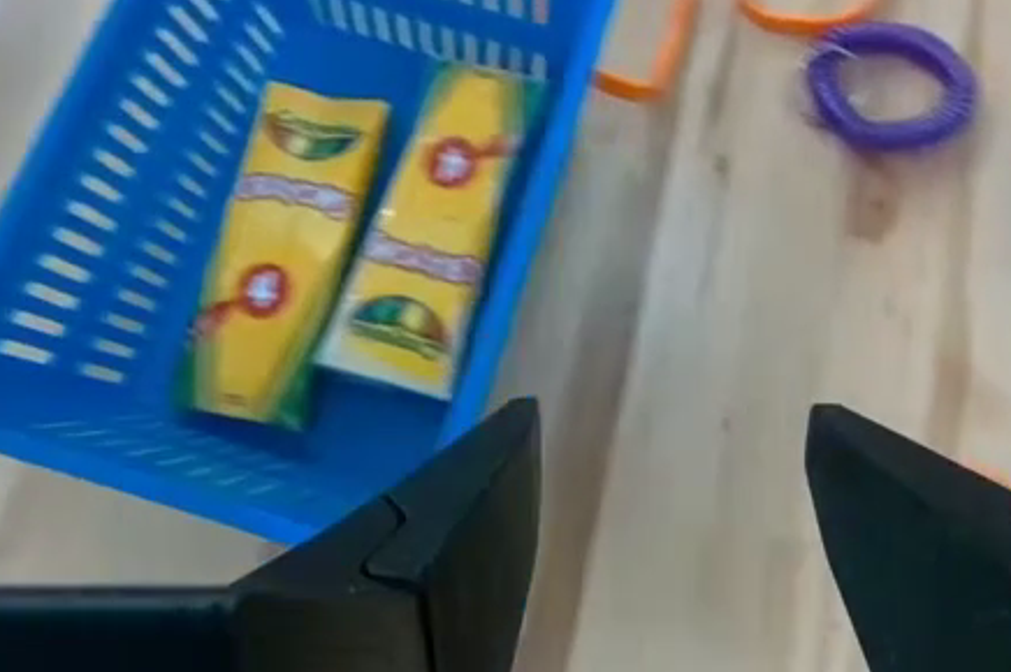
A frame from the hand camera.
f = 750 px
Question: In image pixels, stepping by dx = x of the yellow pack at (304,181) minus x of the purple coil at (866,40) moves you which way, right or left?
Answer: left

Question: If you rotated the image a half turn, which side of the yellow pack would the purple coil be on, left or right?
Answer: left

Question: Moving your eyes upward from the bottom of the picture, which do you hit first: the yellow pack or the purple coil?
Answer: the yellow pack

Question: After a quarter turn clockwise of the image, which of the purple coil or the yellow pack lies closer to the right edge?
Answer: the purple coil

